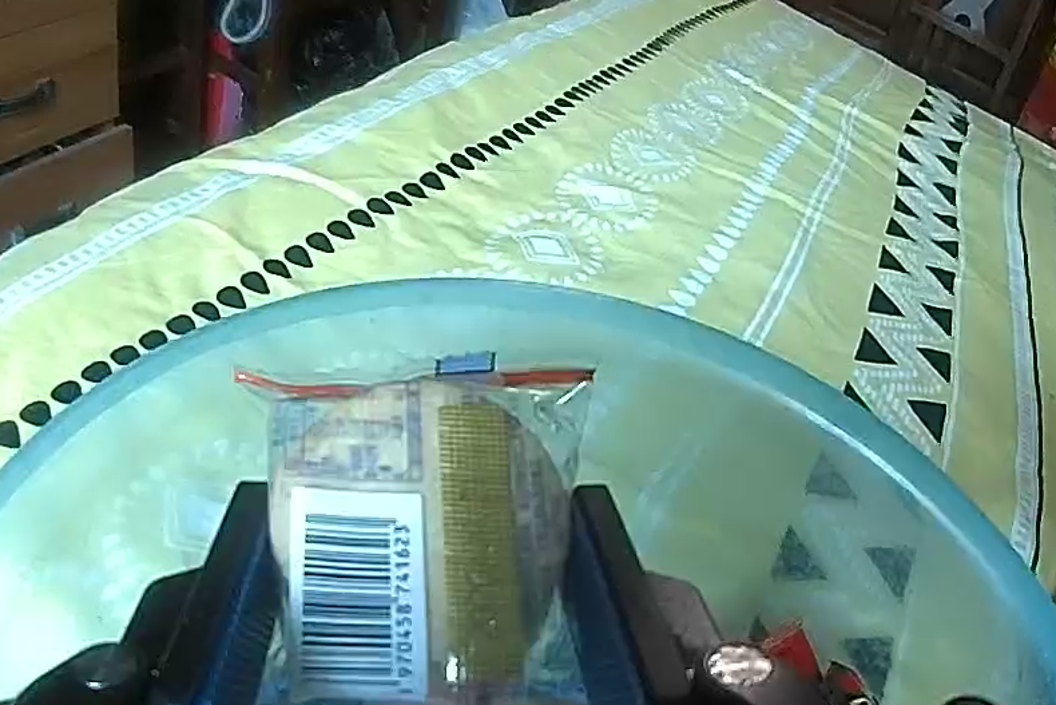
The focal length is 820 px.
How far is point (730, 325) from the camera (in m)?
0.487
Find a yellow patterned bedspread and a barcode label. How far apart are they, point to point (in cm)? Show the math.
Yellow patterned bedspread: at (686, 147), depth ≈ 66.0 cm
Barcode label: at (358, 599), depth ≈ 9.9 cm
Difference across the image ≈ 29.9 cm
Depth difference = 66.0 - 9.9 = 56.1 cm
Total distance = √(difference across the image² + depth difference²) = √(29.9² + 56.1²) = 63.6 cm
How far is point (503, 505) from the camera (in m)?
0.107
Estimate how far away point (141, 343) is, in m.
0.380
